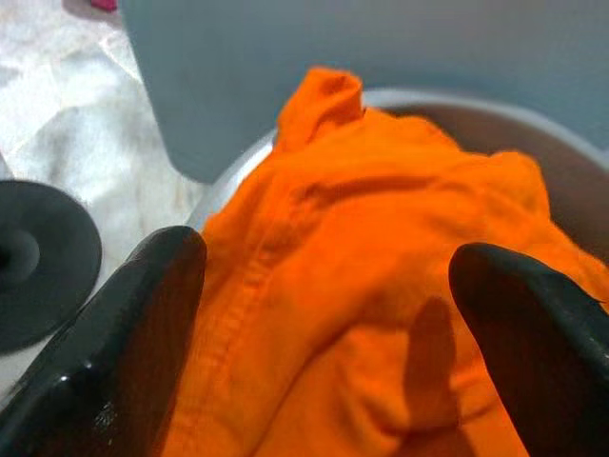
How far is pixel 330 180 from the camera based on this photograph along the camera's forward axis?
0.416 feet

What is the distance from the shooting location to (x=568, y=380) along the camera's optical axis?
61 mm

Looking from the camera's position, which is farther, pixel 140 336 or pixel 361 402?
pixel 361 402

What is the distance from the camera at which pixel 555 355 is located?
0.064 metres

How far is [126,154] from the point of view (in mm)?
746

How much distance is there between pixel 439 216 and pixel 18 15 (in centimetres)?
103.5

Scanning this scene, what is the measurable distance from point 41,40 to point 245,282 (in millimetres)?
959

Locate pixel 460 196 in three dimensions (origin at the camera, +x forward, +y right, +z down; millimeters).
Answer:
(134, 54, -12)

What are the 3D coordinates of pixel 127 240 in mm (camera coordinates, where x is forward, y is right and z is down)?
(692, -329, 20)

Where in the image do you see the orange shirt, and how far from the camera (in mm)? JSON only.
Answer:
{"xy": [352, 238], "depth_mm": 118}

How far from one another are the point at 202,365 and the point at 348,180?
7.3cm

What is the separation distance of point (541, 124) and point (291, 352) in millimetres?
215

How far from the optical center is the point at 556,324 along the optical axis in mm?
64

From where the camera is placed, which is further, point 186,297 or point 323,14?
point 323,14

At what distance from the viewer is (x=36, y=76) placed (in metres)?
0.763

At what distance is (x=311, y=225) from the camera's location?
0.392 ft

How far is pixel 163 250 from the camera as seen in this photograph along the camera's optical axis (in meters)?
0.082

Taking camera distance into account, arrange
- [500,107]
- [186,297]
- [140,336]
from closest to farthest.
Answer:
[140,336], [186,297], [500,107]
